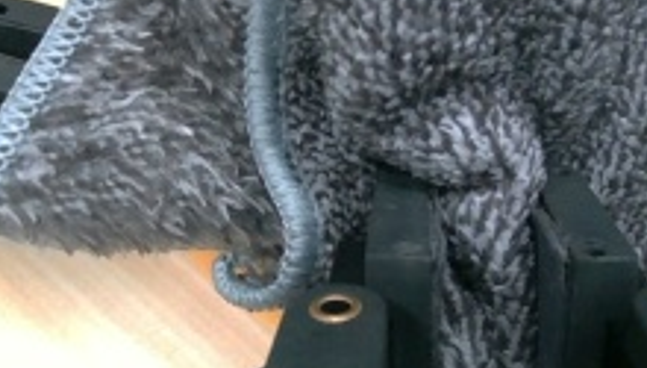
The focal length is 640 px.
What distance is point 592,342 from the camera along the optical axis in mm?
74

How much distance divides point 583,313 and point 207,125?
64 millimetres

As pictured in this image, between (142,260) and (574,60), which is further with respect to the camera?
(142,260)

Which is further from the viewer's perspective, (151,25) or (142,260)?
(142,260)

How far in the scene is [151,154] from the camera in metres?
0.106

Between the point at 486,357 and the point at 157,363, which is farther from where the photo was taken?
the point at 157,363

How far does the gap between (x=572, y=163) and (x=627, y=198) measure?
1.4 centimetres

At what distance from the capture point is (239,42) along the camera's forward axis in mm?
96

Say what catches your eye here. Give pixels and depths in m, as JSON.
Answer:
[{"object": "grey towel", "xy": [560, 33], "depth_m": 0.093}]

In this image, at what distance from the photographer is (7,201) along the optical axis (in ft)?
0.339

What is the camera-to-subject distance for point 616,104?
98 millimetres

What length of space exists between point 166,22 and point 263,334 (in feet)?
0.370

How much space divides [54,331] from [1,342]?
0.047 feet

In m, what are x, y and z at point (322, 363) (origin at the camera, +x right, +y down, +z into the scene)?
(0.000, 0.017, 0.063)

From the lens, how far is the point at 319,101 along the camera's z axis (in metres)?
0.092

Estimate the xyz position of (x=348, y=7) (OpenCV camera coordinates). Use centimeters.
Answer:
(0.3, -2.3, 8.2)

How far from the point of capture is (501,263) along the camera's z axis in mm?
84

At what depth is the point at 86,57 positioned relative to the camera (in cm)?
10.5
